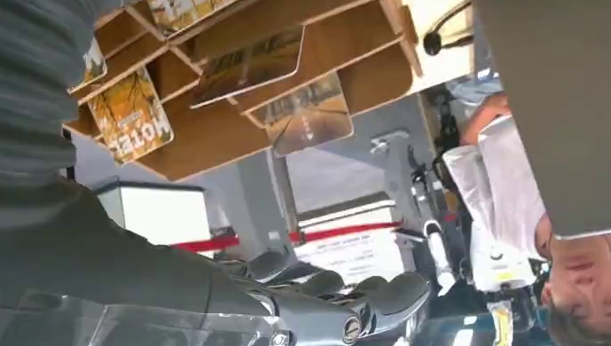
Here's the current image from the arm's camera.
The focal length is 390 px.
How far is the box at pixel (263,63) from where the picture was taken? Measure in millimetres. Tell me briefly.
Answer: 176 mm from the camera.
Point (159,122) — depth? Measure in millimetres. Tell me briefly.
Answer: Depth: 229 mm.
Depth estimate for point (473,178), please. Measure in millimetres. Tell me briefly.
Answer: About 1021 mm from the camera.
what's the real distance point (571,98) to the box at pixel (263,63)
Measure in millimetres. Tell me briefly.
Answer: approx 248 mm
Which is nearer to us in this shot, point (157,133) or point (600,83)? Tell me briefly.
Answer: Point (157,133) is closer.
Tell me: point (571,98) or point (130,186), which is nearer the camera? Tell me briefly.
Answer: Looks like point (571,98).
